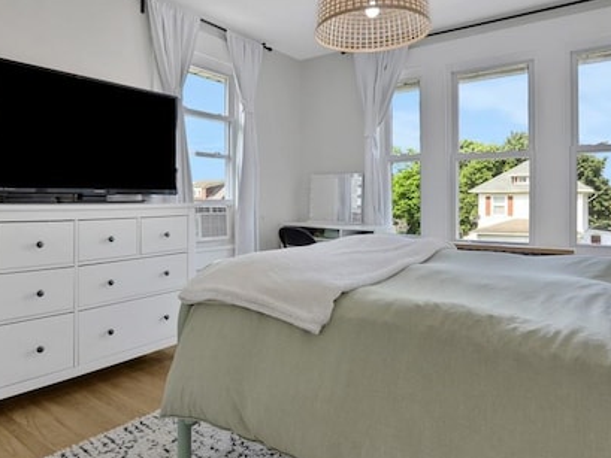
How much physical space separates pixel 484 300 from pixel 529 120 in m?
3.03

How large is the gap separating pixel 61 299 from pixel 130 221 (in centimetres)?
54

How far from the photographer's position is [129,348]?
2427 mm

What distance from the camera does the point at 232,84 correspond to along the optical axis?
3917 mm

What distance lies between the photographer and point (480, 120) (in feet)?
12.7

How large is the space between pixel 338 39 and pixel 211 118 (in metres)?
1.82

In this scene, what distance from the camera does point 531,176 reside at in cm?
365

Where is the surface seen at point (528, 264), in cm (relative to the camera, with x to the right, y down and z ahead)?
(91, 15, 182)

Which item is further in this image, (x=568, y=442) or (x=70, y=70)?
(x=70, y=70)

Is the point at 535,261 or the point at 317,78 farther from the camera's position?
the point at 317,78

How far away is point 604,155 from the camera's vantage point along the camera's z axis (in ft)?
11.2

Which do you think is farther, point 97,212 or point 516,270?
point 97,212

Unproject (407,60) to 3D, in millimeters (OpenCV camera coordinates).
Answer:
(966, -1621, 4098)

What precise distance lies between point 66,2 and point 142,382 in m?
2.40

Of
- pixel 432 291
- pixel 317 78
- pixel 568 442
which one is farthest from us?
pixel 317 78

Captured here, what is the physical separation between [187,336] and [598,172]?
11.4 ft

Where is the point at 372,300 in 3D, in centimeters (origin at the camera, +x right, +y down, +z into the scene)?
(18, 19, 115)

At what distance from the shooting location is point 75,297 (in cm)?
217

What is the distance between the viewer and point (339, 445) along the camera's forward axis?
1.06m

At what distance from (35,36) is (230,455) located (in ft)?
8.44

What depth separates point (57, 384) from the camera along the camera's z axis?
2341mm

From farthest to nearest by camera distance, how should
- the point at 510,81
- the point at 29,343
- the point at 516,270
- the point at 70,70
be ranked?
1. the point at 510,81
2. the point at 70,70
3. the point at 29,343
4. the point at 516,270

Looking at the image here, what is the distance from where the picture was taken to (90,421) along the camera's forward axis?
1946mm
